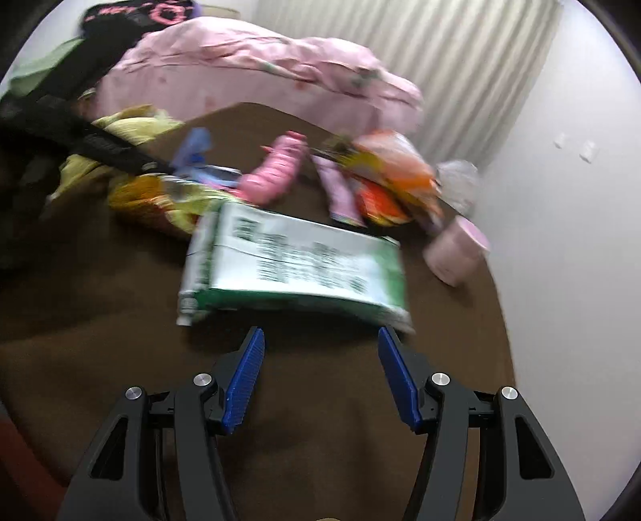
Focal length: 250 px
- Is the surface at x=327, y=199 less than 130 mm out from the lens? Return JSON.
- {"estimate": false}
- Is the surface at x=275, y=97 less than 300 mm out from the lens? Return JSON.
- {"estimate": false}
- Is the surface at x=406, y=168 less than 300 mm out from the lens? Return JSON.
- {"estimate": true}
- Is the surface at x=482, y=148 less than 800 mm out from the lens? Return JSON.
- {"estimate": false}
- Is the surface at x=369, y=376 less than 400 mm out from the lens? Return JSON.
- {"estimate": true}
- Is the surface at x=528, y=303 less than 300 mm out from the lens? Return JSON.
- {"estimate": false}
